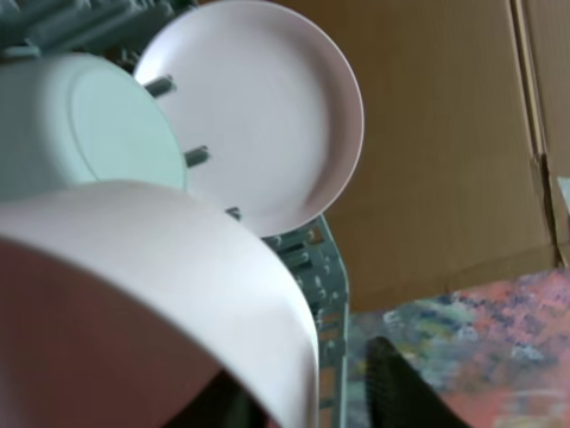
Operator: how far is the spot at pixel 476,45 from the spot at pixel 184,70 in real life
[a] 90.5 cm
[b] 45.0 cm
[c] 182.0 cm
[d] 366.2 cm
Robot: b
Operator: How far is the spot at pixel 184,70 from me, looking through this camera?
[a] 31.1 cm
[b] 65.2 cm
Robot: a
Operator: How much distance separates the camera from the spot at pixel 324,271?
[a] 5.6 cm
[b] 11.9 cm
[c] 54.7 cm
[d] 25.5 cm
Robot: c
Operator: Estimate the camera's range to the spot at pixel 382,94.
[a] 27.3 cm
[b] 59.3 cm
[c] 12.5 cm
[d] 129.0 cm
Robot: b
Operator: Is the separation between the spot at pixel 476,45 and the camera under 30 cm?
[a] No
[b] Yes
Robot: a
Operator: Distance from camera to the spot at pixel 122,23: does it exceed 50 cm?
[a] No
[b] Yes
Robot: a
